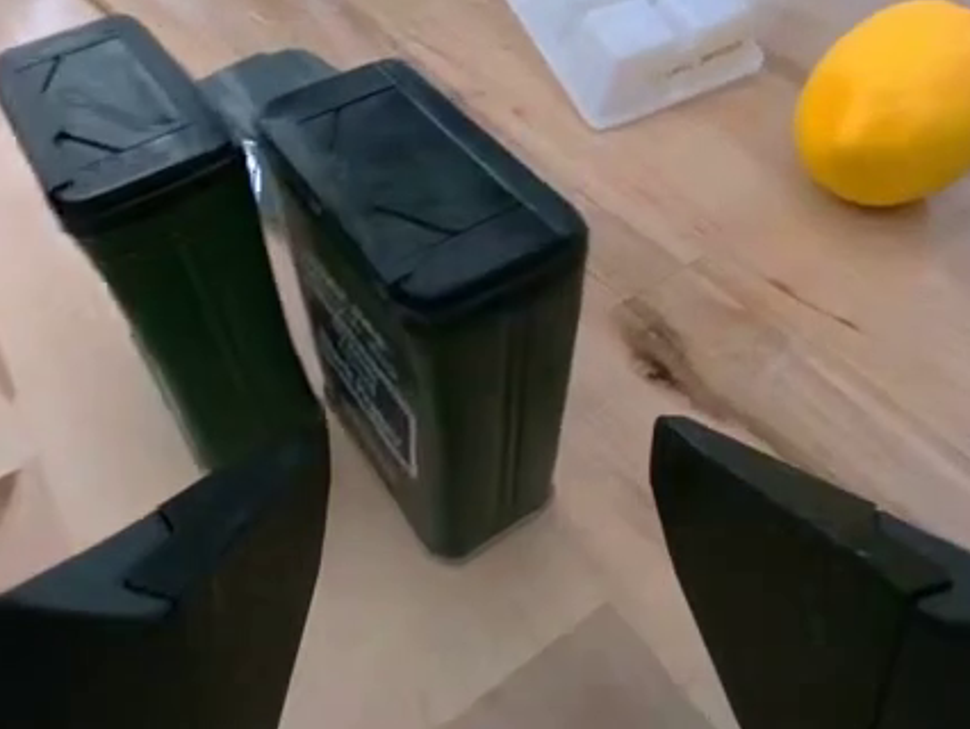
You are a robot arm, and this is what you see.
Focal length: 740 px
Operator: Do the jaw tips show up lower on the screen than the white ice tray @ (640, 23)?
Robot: Yes.
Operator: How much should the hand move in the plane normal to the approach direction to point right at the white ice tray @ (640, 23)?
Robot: You'd move 5.6 cm right and 6.4 cm up.
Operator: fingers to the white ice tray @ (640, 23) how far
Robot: Something like 18.1 cm.
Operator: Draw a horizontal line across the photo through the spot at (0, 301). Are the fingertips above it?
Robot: No.
